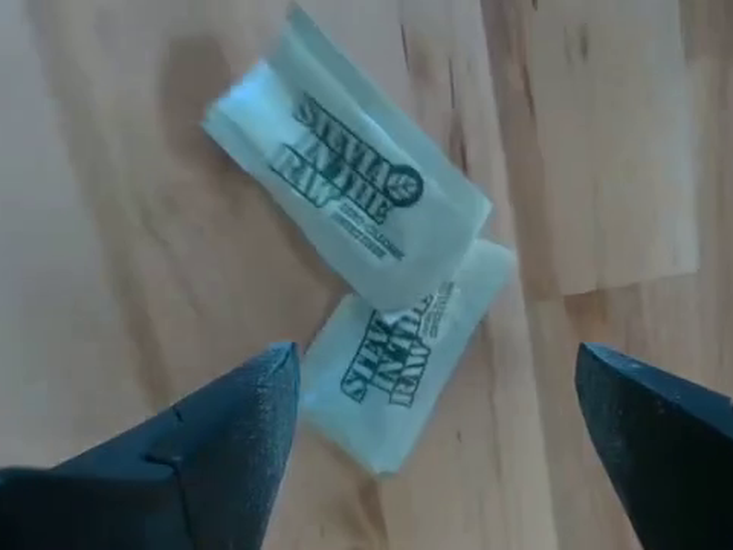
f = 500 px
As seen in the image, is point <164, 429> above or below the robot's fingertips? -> In the image, point <164, 429> is below the robot's fingertips.
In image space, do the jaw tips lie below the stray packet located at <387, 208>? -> Yes.
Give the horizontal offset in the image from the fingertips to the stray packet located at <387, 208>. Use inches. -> 0.5 inches left, approximately.
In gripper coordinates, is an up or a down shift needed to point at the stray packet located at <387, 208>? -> Go up.
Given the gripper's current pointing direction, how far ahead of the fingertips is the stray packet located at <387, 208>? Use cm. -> Something like 1.7 centimeters.
